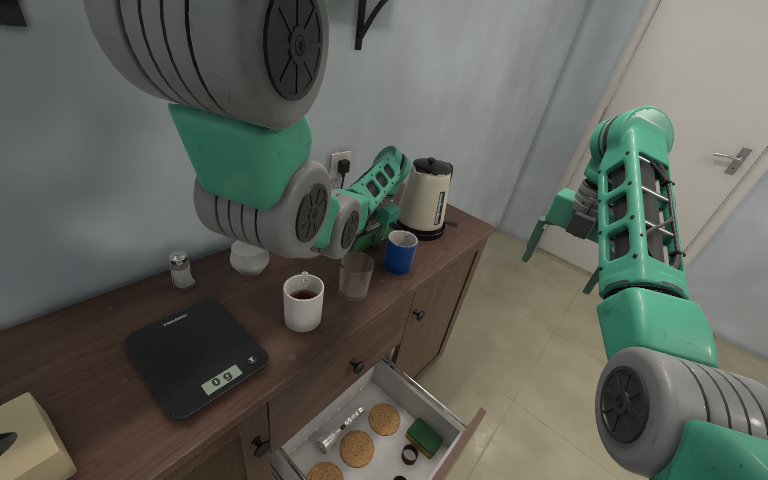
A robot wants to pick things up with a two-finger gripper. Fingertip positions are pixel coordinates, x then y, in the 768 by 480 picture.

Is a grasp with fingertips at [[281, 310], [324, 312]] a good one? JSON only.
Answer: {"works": true}

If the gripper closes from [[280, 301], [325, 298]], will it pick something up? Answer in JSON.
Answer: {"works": true}

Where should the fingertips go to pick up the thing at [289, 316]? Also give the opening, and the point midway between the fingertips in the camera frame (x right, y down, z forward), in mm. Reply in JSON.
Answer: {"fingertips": [[280, 312], [324, 311]], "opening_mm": 90, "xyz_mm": [-172, 153, 717]}

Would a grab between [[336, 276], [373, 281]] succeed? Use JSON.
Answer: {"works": true}

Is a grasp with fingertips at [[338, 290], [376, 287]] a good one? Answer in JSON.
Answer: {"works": false, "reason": "slips"}

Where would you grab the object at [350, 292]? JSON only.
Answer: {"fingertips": [[337, 280], [374, 280]]}

